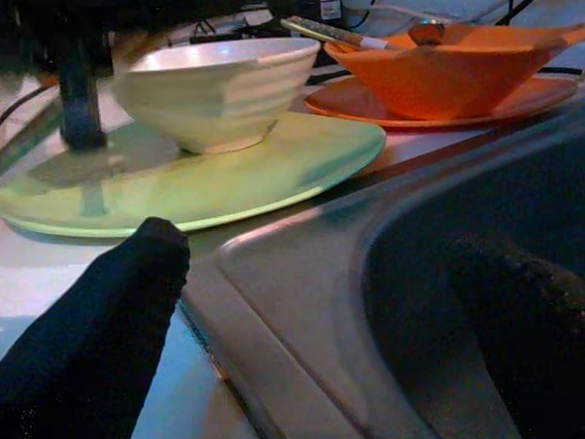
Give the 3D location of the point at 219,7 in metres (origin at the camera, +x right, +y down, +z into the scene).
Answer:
(-0.030, -0.086, 0.161)

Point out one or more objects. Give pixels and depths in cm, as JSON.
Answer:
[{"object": "green plate", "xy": [225, 171], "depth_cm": 24.2}, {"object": "white bowl", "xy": [215, 89], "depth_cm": 23.0}]

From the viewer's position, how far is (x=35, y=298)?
0.160 metres

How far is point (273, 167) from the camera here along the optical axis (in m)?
0.239

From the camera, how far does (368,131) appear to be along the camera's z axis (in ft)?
0.863

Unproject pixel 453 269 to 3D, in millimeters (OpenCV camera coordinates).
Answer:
(38, 12, 97)

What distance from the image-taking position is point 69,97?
0.169 m

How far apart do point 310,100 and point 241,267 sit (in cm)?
22.9

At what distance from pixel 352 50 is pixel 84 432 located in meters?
0.356

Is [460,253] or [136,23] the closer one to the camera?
[460,253]

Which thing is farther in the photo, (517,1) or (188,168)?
(517,1)

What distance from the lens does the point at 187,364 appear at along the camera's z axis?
12.5 cm

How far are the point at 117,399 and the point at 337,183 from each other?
0.151m

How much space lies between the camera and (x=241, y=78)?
0.750 ft

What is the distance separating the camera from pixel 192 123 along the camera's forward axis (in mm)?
251

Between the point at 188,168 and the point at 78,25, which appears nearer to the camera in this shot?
the point at 78,25

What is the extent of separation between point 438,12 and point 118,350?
0.578m

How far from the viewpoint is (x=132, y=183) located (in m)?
0.238
